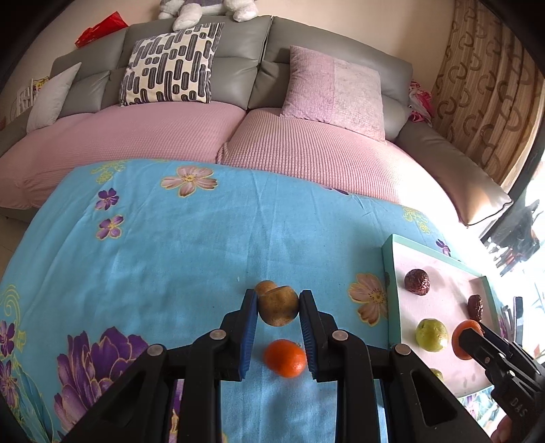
Pushing the tray located at <453, 280> to the small brown fruit located at <279, 305> moves it, in depth from the camera, closer
Left/right direction to push the orange located at <284, 357> to the tray located at <453, 280>: right.
In the photo, the blue floral cloth located at <139, 253> appears, relative to the small brown fruit located at <279, 305>, more to the left.
The vertical direction in the picture that takes the orange located at <284, 357> to the tray located at <453, 280> is up.
toward the tray located at <453, 280>, the camera-relative depth direction for the orange located at <284, 357>: farther
Distance to the camera of the blue floral cloth located at <139, 253>, compared with the small brown fruit located at <279, 305>: farther.
